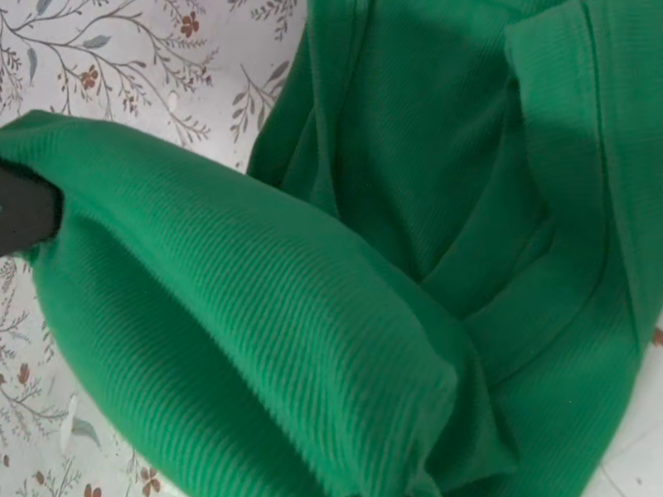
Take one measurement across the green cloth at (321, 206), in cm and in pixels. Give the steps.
Physical size ≈ 18.7 cm
Edges: (72, 118), (654, 325)
Apparent size = √((654 − 72)² + (325 − 118)²) = 618 px
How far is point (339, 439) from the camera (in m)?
0.10
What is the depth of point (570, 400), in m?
0.18
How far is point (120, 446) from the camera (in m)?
0.29
